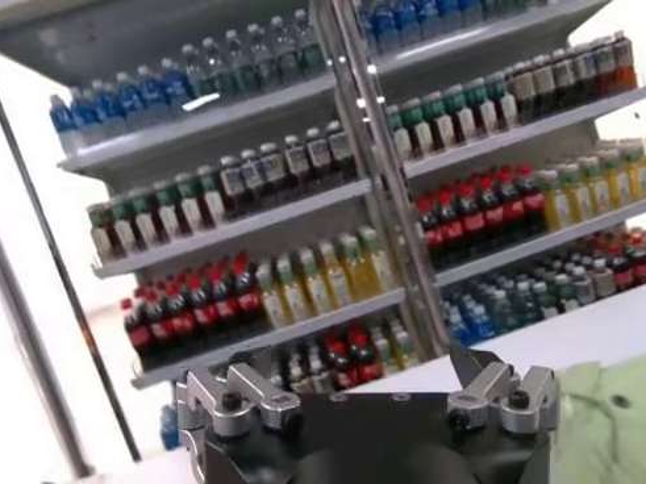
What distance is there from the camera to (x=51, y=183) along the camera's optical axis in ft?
5.99

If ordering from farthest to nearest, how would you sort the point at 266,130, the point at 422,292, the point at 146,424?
the point at 146,424 > the point at 266,130 > the point at 422,292

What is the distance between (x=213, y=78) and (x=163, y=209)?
0.43 meters

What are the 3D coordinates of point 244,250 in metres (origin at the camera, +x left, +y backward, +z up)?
(0.293, -1.627, -0.033)

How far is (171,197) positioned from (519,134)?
1099 mm

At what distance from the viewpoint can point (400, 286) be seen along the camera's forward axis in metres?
1.35

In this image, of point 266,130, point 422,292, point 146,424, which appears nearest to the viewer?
point 422,292

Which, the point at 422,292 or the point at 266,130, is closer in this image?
the point at 422,292

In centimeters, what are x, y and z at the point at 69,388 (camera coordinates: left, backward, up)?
(115.1, -197.2, -66.5)

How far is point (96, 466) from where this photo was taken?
2.01 metres

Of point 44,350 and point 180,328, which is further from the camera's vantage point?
point 44,350

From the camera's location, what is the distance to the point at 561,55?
54.03 inches

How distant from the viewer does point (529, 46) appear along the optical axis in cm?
164.5

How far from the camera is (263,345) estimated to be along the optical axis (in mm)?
1335

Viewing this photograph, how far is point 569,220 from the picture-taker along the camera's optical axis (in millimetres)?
1386

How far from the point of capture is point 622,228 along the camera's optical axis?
64.77 inches

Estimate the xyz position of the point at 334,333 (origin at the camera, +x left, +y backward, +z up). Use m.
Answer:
(-0.041, -1.491, -0.315)

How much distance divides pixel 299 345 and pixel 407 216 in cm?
65.1

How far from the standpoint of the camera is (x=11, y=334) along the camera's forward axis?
193.1 centimetres

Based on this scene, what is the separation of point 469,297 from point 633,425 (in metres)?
1.17

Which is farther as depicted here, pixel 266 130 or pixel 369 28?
pixel 266 130

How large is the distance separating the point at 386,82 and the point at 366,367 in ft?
3.15

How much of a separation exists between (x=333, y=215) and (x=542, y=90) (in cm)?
81.4
